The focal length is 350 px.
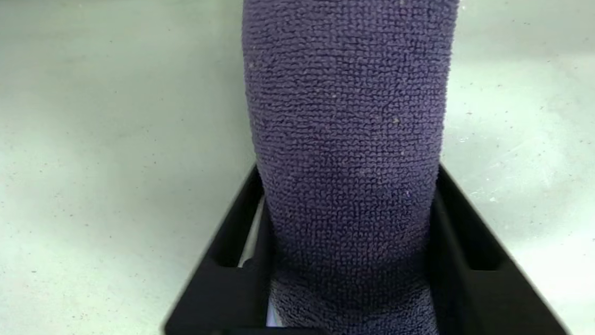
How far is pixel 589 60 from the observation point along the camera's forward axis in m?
0.125

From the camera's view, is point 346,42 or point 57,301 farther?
point 57,301

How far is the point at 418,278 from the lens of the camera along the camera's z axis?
107 mm

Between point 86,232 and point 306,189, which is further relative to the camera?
point 86,232

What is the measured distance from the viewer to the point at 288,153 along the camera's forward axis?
10.0 cm

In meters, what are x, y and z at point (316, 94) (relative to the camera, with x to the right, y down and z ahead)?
(0.005, -0.019, 0.092)

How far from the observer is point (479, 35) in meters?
0.127

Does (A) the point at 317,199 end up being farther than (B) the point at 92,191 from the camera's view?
No

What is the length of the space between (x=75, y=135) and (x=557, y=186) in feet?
0.668

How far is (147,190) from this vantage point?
6.11 inches

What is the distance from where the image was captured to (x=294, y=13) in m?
0.090

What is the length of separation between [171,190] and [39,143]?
0.061 m

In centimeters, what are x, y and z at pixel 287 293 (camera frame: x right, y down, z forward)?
(-0.3, 4.2, 11.4)

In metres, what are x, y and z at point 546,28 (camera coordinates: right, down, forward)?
(0.092, -0.051, 0.124)

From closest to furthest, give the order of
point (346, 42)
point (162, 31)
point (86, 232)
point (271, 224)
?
1. point (346, 42)
2. point (271, 224)
3. point (162, 31)
4. point (86, 232)

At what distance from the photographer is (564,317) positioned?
5.66 inches

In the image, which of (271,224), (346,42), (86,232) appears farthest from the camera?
(86,232)

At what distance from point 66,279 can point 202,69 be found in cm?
12.1

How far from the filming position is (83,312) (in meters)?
0.171

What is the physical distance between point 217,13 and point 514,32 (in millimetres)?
113

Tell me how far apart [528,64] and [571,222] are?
0.068 meters

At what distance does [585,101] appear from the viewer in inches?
5.03
